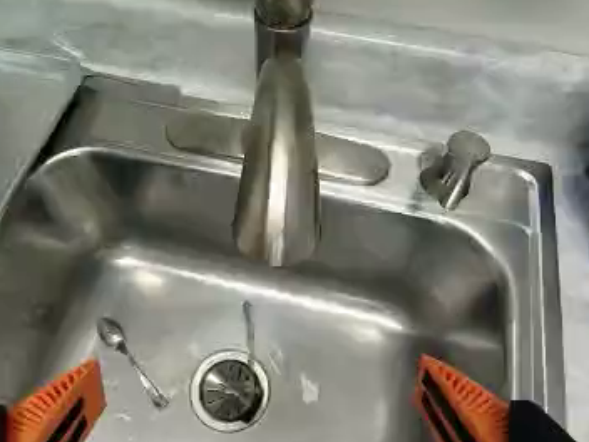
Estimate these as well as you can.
1. I'd like to know the distance between the tray at pixel 7,109 and the surface at 290,7.
Looks like 38.1 centimeters.
2. Is the tray at pixel 7,109 out past 100 centimeters from the camera?
no
3. Would you say the surface at 44,411 is behind the surface at 169,77, depth-wise, from the camera's view?
no
